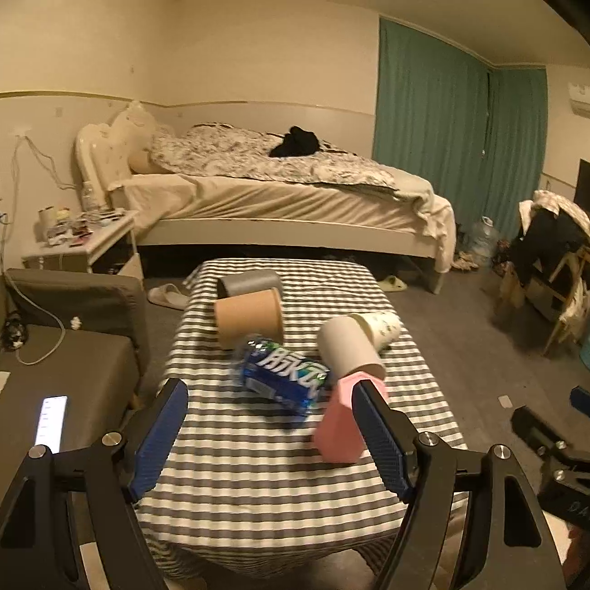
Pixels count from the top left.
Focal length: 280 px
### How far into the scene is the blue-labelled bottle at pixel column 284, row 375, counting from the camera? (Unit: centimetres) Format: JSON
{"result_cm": 29.9}

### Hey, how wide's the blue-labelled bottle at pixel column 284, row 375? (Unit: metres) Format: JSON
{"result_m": 0.062}

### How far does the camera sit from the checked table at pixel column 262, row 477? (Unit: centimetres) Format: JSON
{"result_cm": 25.6}

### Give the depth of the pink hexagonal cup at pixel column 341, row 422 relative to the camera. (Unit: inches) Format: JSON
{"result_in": 9.4}

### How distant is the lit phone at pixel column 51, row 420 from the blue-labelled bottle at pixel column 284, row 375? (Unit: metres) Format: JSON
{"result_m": 0.555}

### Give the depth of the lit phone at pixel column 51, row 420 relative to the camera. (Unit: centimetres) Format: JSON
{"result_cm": 44.7}

